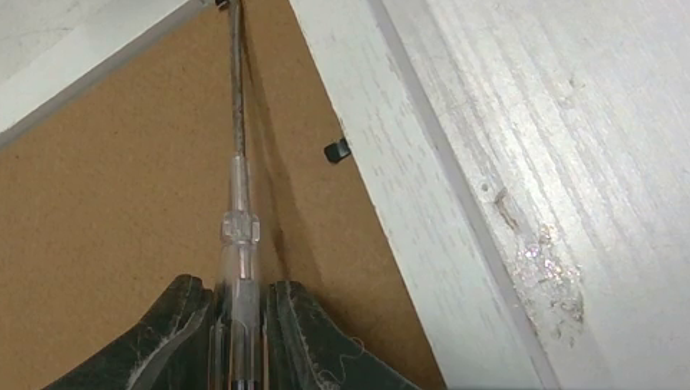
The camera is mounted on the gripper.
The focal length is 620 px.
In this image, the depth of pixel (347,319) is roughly 144mm.
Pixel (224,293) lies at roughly 137mm from the camera.
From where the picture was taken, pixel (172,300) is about 120mm away.
